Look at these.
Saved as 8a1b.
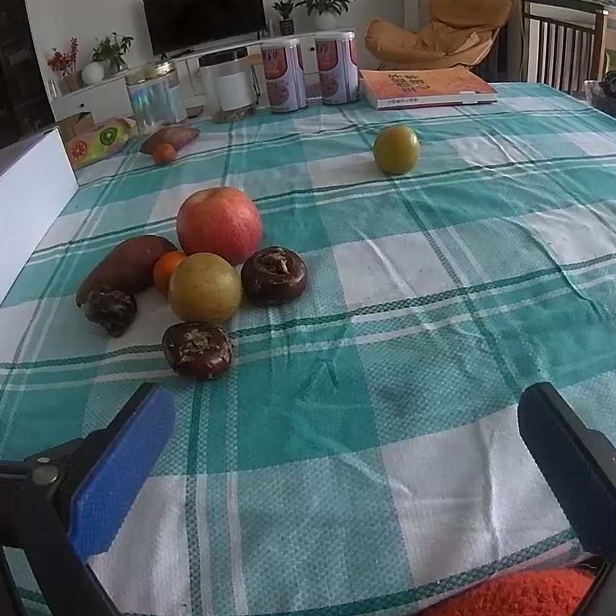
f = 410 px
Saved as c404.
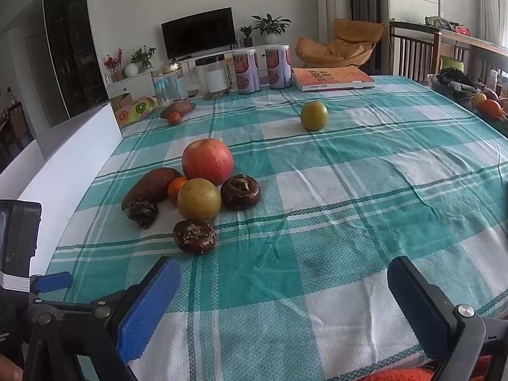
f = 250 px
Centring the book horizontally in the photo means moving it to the left.
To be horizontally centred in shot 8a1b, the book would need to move left.
